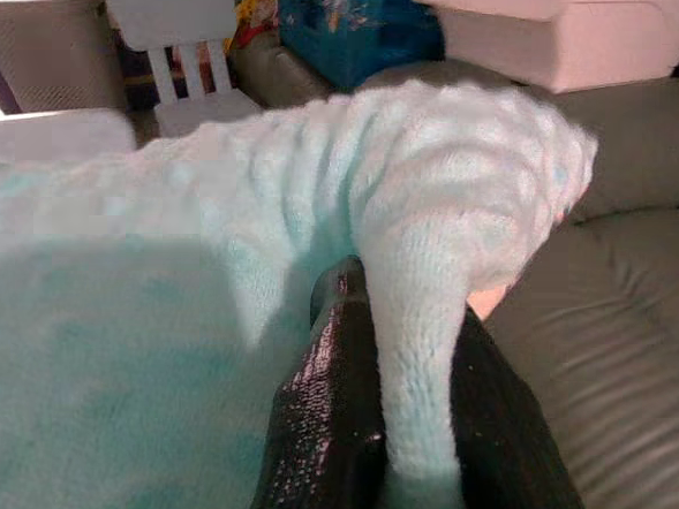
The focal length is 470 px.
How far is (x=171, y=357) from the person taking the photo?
0.313 ft

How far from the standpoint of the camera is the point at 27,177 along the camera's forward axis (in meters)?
0.15

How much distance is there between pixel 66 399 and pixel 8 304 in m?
0.04

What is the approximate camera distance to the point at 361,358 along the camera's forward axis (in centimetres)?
6.4

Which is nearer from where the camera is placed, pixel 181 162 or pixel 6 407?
pixel 6 407

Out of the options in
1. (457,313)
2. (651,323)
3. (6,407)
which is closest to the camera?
(457,313)

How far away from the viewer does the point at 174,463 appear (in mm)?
80

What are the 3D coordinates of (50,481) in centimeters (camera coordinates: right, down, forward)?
(-4.8, 3.8, 7.9)

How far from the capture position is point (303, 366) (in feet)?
0.22

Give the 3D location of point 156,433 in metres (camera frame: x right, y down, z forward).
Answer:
(-0.033, 0.032, 0.084)

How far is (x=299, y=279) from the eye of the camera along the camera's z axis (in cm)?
11.2

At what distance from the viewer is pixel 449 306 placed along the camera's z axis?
0.06 metres

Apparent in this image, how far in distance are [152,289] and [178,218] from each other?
2.4 cm

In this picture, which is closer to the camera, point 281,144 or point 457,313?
point 457,313

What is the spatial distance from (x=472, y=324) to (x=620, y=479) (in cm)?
49.8

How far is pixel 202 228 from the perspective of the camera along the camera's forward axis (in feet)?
0.40

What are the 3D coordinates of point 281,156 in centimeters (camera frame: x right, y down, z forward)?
(-1.6, -2.7, 12.9)

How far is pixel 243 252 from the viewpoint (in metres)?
0.11

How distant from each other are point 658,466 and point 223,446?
0.50m

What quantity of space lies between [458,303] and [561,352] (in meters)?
0.51

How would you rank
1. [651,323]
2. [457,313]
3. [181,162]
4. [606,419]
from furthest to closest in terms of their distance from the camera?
1. [651,323]
2. [606,419]
3. [181,162]
4. [457,313]

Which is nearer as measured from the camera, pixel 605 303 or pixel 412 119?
pixel 412 119

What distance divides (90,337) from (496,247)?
0.274 feet
